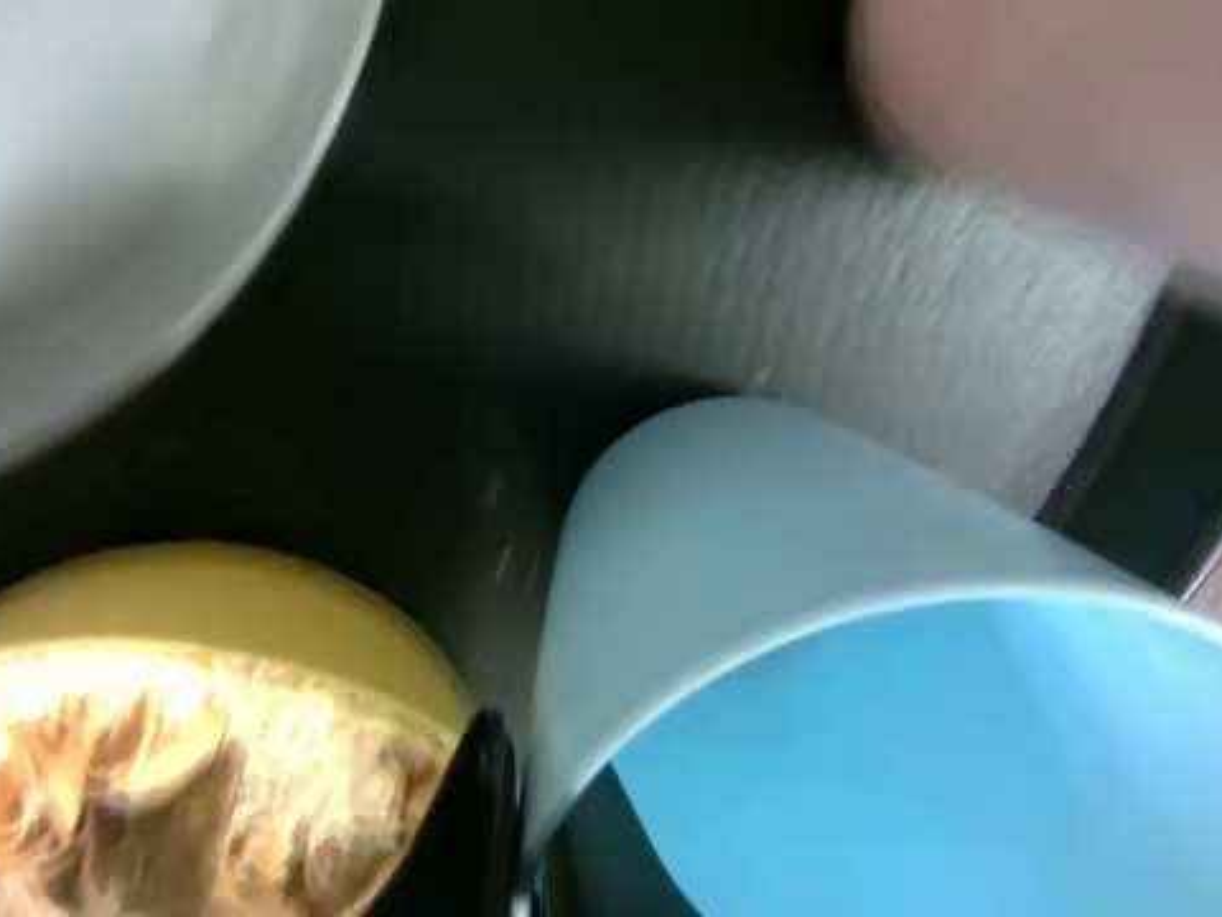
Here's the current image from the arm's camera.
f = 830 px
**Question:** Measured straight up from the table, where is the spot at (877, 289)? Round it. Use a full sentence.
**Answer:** Measured up from the table, the spot at (877, 289) is at 0 centimetres.

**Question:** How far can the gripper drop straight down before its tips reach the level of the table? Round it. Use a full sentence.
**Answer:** The fingertips are 6 centimetres off the table.

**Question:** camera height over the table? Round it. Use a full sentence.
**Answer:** The lens's height over the table is 13 centimetres.

